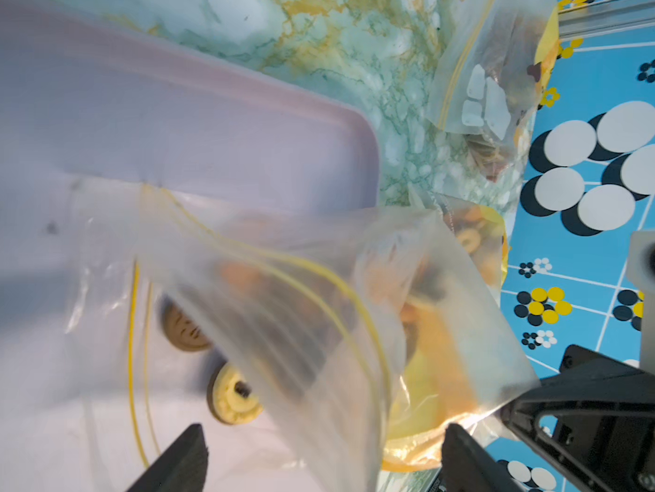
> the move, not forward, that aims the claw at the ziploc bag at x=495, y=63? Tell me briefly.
I'd say 6.7 in to the right and 4.4 in up.
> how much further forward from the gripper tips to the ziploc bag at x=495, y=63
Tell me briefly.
About 11.3 in.
